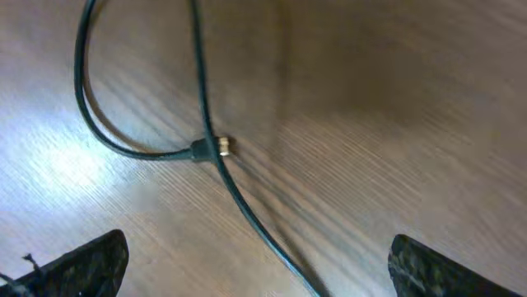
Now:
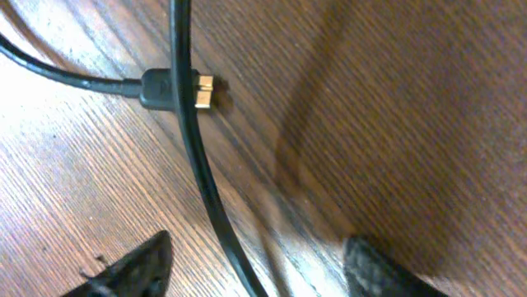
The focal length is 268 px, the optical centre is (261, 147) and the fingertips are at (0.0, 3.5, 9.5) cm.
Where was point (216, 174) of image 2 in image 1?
[241, 190]
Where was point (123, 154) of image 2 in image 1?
[186, 192]
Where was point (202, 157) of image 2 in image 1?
[231, 181]
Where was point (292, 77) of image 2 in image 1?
[267, 126]
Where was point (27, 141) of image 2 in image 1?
[129, 197]
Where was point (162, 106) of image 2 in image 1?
[203, 158]
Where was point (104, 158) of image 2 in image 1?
[176, 197]
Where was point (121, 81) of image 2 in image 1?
[178, 151]
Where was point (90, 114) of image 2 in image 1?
[164, 174]
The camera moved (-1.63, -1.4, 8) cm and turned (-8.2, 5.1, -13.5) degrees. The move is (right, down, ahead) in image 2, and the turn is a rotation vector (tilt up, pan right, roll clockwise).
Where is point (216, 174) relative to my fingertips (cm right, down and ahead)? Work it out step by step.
In image 1: (241, 190)
Lens distortion: small
Corrected for the turn = (241, 190) rotated by (8.2, -5.1, 13.5) degrees = (212, 143)
Parallax in y = 143 - 174 = -31 px
Pixels from centre = 143 - 147 = -4 px
Depth = (focal length · move down - pixels from centre · move ahead) / parallax = (268 · (-1.4) - (-4) · 8) / (-31) = (-375.2 - (-32)) / (-31) = -343.2 / (-31) = 11.1 cm
Right of the camera = (x - centre x) · depth / focal length = (216 - 261) · 11.1 / 268 = -1.9 cm
Down from the camera = (y - centre y) · depth / focal length = (174 - 147) · 11.1 / 268 = 1.1 cm
From the fingertips = (right, down, depth) - fingertips = (-1.9, 1.1, 11.1) - (0.0, 3.5, 9.5) = (-1.9, -2.4, 1.6) cm
Between the fingers? no
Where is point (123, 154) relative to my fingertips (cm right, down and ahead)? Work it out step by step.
In image 1: (186, 192)
Lens distortion: small
Corrected for the turn = (186, 192) rotated by (8.2, -5.1, 13.5) degrees = (156, 132)
Parallax in x = 156 - 123 = 33 px
Pixels from centre = 156 - 261 = -105 px
Depth = (focal length · move right - pixels from centre · move ahead) / parallax = (268 · (-1.63) - (-105) · 8) / 33 = (-436.84 - (-840)) / 33 = 403.16 / 33 = 12.2 cm
Right of the camera = (x - centre x) · depth / focal length = (123 - 261) · 12.2 / 268 = -6.3 cm
Down from the camera = (y - centre y) · depth / focal length = (154 - 147) · 12.2 / 268 = 0.3 cm
From the fingertips = (right, down, depth) - fingertips = (-6.3, 0.3, 12.2) - (0.0, 3.5, 9.5) = (-6.3, -3.2, 2.7) cm
Between the fingers? no
